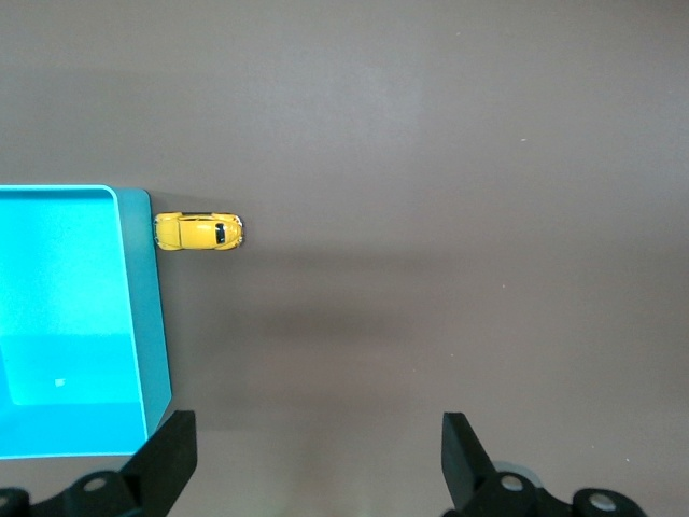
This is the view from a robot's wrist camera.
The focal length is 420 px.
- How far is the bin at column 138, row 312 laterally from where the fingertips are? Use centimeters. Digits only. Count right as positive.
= -23.4
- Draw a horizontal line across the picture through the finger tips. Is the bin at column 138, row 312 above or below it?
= above
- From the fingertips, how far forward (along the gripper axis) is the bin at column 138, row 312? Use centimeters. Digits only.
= 31.8
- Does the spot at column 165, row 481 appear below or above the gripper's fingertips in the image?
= below
